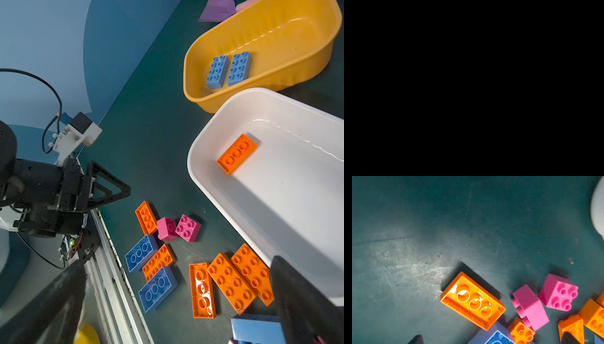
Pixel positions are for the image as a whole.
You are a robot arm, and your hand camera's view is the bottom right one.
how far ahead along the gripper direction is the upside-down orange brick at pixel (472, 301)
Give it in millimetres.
71
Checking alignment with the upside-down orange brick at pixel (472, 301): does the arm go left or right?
left
